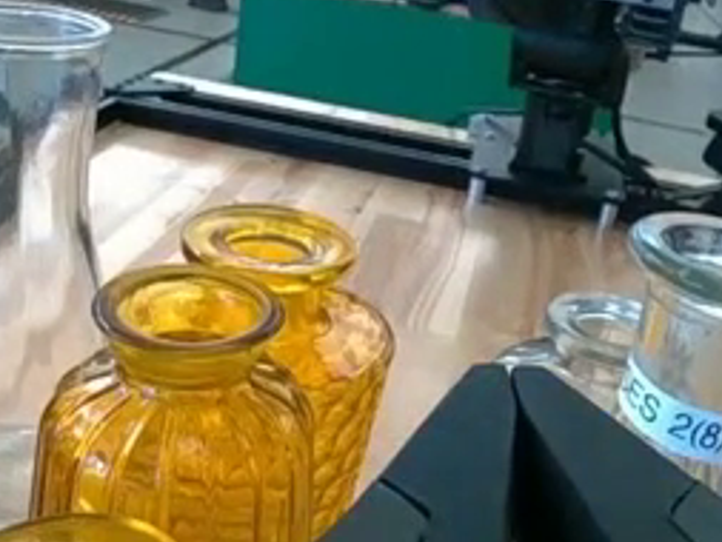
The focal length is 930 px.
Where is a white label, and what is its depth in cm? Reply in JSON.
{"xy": [692, 429], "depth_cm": 15.3}
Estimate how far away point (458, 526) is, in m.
0.07
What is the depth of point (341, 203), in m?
0.69
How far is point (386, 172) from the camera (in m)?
0.77
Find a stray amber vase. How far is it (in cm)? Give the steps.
Position in the image: (266, 241)
Edge pixels: (249, 206), (364, 452)
Apparent size = √((364 - 249)² + (452 - 206)²) = 272 px
Physical size ≈ 7.2 cm
Distance from the camera = focal length × physical size / apparent size = 930 × 7.2 / 272 = 24.6 cm
